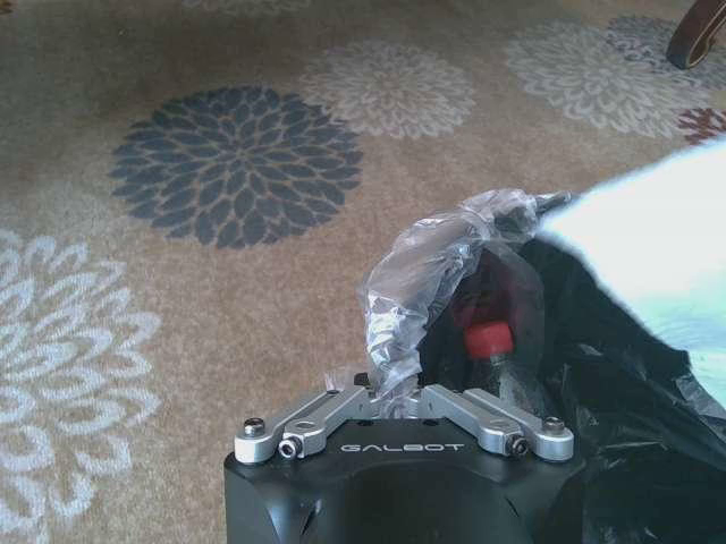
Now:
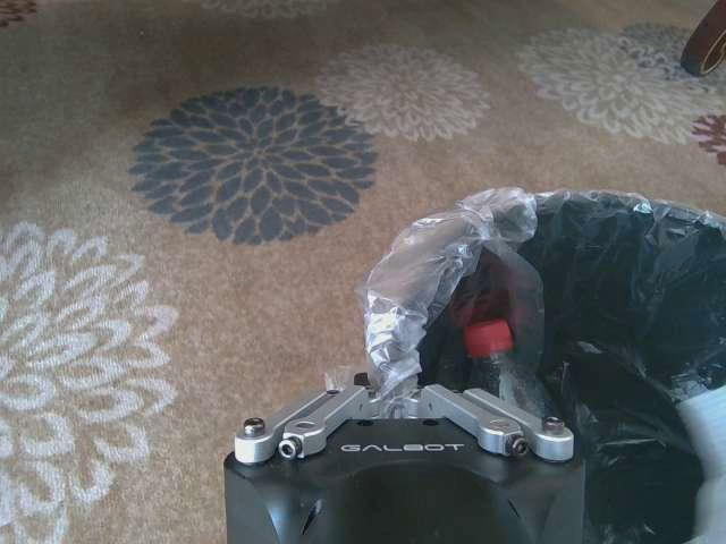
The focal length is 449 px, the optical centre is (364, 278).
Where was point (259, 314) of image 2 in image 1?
[243, 319]
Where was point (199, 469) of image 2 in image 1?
[182, 480]
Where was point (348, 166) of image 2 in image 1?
[333, 166]
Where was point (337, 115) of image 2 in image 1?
[321, 114]
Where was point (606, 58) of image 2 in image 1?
[592, 52]
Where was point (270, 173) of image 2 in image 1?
[254, 175]
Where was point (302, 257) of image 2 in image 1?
[286, 260]
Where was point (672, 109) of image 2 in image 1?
[658, 102]
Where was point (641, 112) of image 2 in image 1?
[627, 106]
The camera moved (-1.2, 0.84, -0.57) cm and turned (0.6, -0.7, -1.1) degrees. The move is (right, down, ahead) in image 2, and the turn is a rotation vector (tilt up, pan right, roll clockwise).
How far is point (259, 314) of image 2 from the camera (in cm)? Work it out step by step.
Match in image 1: (243, 319)
Lens distortion: small
With the camera's turn undone = (243, 319) rotated by (-0.6, 0.7, 1.1) degrees = (248, 321)
Parallax in x = 248 - 259 = -11 px
Pixels from centre = 248 - 364 = -116 px
Depth = (focal length × move right - pixels from centre × move ahead) / parallax = (449 × (-1.2) - (-116) × (-0.57)) / (-11) = (-538.8 - 66.12) / (-11) = -604.92 / (-11) = 55.0 cm
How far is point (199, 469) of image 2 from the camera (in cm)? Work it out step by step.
Match in image 1: (182, 480)
Lens distortion: small
With the camera's turn undone = (182, 480) rotated by (-0.6, 0.7, 1.1) degrees = (184, 481)
Parallax in x = 184 - 199 = -15 px
Pixels from centre = 184 - 364 = -180 px
Depth = (focal length × move right - pixels from centre × move ahead) / parallax = (449 × (-1.2) - (-180) × (-0.57)) / (-15) = (-538.8 - 102.6) / (-15) = -641.4 / (-15) = 42.8 cm
